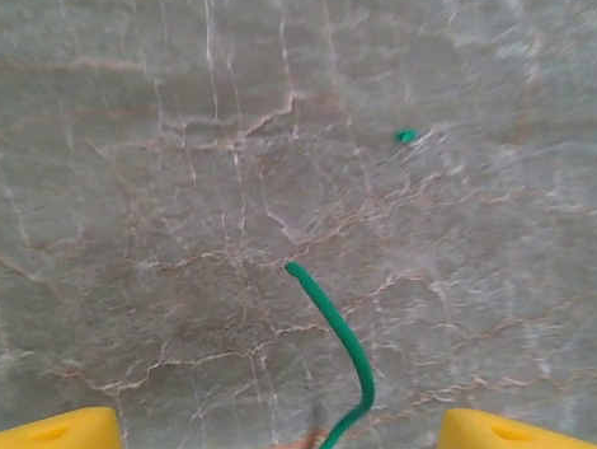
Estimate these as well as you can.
**Question:** does the counter @ (126, 132) exceed 0.3 m in distance from the camera
**Answer:** Nope

**Question:** Is point (581, 400) at a shallower depth than point (188, 187)?
**Answer:** Nope

**Question:** Does the gap between the lens and point (43, 210) exceed 0.055 m?
**Answer:** Yep

**Question:** From where this photo was taken, how far away is point (296, 356)?
**Answer:** It's 0.14 m away.

**Question:** Report the depth value at point (286, 125).
**Answer:** Depth: 0.14 m.

**Question:** Looking at this photo, what's the depth of point (423, 64)?
**Answer:** 0.16 m, roughly.

**Question:** camera to point (346, 294) distance pls
**Answer:** About 0.14 m.

